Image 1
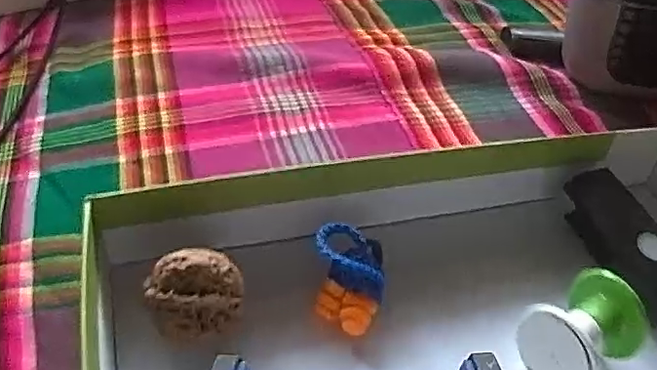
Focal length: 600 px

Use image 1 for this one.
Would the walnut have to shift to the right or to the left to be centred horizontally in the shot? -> Right.
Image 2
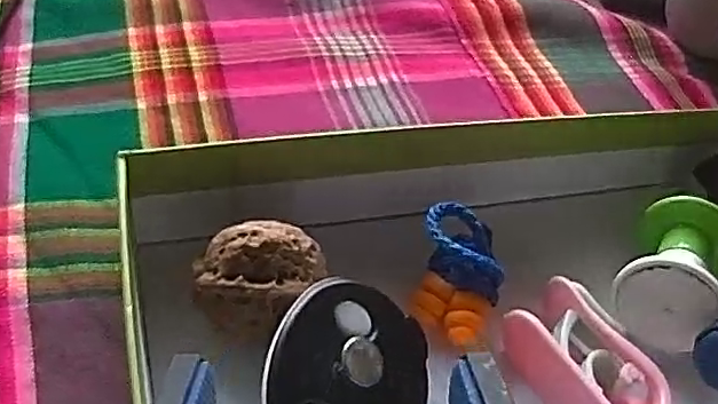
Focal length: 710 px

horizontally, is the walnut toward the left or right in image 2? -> Left.
